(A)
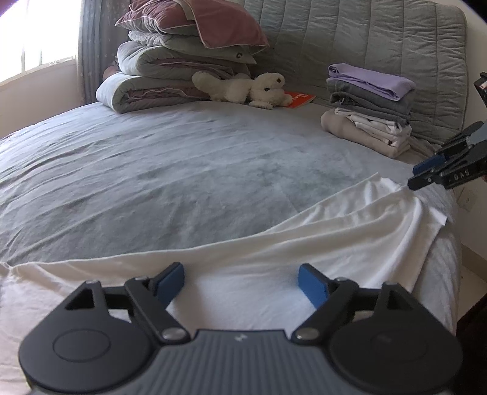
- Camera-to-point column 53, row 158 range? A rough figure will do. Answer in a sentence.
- The range from the camera to point column 53, row 158 is 343 mm.
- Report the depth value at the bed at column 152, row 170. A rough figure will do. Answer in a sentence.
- Relative to the camera, the bed at column 152, row 170 sits at a depth of 282 mm.
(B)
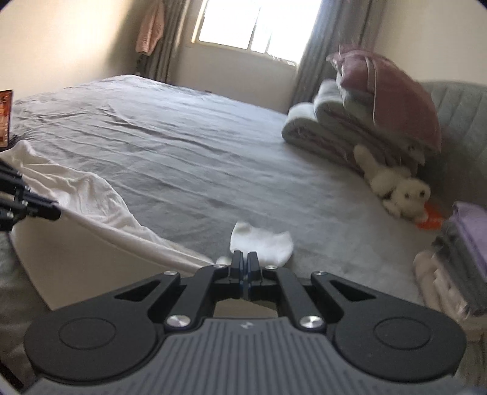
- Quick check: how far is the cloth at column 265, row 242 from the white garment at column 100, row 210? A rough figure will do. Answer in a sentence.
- The distance from the cloth at column 265, row 242 to the white garment at column 100, row 210 is 236 mm.
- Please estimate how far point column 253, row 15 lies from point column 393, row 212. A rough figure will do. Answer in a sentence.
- The distance of point column 253, row 15 from point column 393, row 212 is about 2754 mm.
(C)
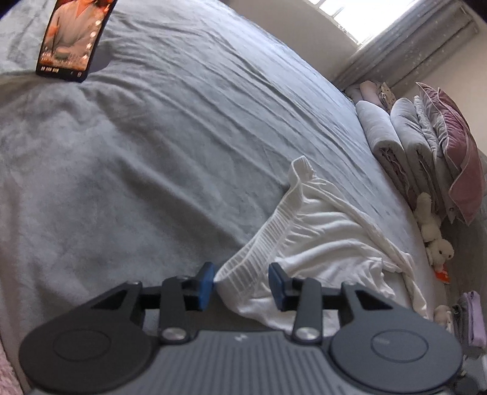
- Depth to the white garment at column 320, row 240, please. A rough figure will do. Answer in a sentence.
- The camera is separated from the white garment at column 320, row 240 by 242 mm.
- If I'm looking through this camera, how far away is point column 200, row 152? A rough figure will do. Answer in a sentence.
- Measured from the camera, point column 200, row 152 is 215 mm away.
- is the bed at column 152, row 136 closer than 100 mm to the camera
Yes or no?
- no
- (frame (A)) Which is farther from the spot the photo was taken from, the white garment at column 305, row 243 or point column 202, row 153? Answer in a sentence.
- Between point column 202, row 153 and the white garment at column 305, row 243, the one that lies farther from the camera is point column 202, row 153.
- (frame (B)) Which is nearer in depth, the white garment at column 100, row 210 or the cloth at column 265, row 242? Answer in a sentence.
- Between the white garment at column 100, row 210 and the cloth at column 265, row 242, the one more in the foreground is the white garment.
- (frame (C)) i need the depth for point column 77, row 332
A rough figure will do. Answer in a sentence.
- The range from the camera to point column 77, row 332 is 52 mm.
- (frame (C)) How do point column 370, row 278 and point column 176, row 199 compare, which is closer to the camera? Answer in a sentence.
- Comparing how far point column 370, row 278 and point column 176, row 199 are from the camera, the nearer is point column 176, row 199.
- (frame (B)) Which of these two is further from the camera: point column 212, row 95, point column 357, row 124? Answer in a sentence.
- Comparing how far point column 212, row 95 and point column 357, row 124 are from the camera, the farther is point column 212, row 95.
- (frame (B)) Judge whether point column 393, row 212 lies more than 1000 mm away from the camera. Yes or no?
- no
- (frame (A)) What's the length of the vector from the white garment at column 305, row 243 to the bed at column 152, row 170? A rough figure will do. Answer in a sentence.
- The straight-line distance between the white garment at column 305, row 243 and the bed at column 152, row 170 is 215 mm.
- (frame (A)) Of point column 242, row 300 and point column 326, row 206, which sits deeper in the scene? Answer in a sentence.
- Out of point column 242, row 300 and point column 326, row 206, the one further from the camera is point column 326, row 206.
